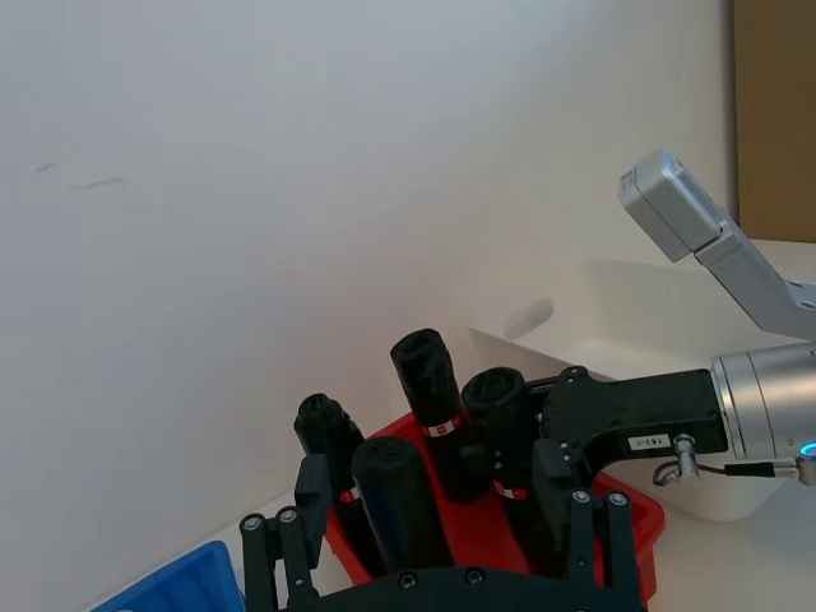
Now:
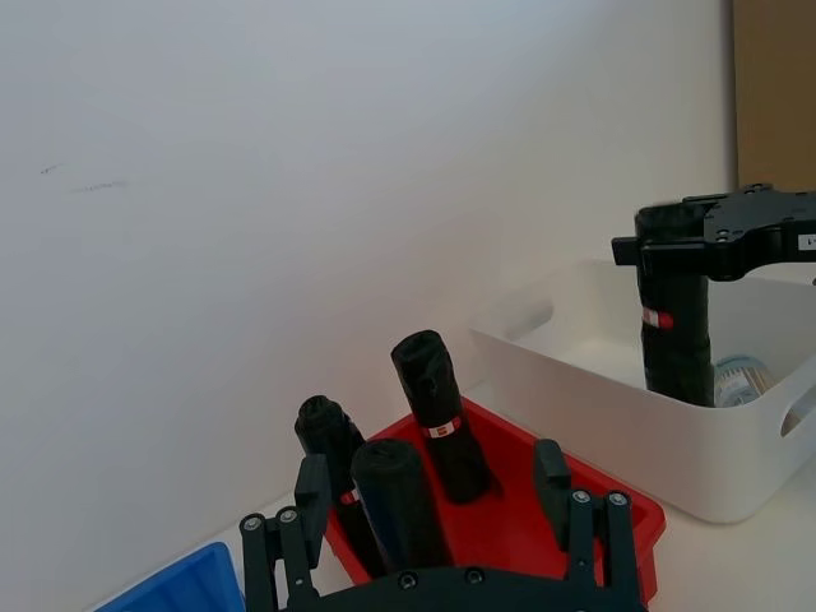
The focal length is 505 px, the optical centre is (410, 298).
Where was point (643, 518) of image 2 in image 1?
[643, 517]
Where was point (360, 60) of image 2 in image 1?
[359, 58]
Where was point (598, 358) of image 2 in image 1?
[598, 357]
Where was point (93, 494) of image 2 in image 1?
[92, 492]
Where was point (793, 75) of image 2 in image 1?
[794, 74]
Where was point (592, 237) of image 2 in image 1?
[590, 237]
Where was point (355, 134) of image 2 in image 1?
[354, 132]
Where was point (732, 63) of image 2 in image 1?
[733, 61]
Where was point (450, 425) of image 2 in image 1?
[450, 424]
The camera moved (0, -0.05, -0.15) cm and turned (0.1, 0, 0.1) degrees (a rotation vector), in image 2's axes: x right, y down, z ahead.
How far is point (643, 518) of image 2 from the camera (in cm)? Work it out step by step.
Same point in image 1: (643, 517)
Lens distortion: small
Without the rotation = (643, 517) rotated by (-0.1, 0, -0.1) degrees = (644, 518)
Shift in x = 644 - 643 = 1 px, too small to triangulate
Depth ≈ 31.6 cm
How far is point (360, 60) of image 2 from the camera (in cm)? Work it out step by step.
Same point in image 1: (359, 58)
Lens distortion: small
Without the rotation = (359, 58) rotated by (-0.1, 0, -0.1) degrees = (359, 59)
Shift in x = 359 - 360 = -1 px, too small to triangulate
Depth ≈ 50.0 cm
